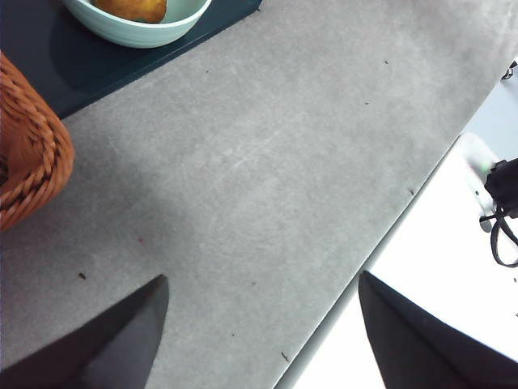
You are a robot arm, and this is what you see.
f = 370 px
Operator: From what the wrist cam shows, up or down to be dead-on the wicker basket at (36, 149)?
Robot: Up
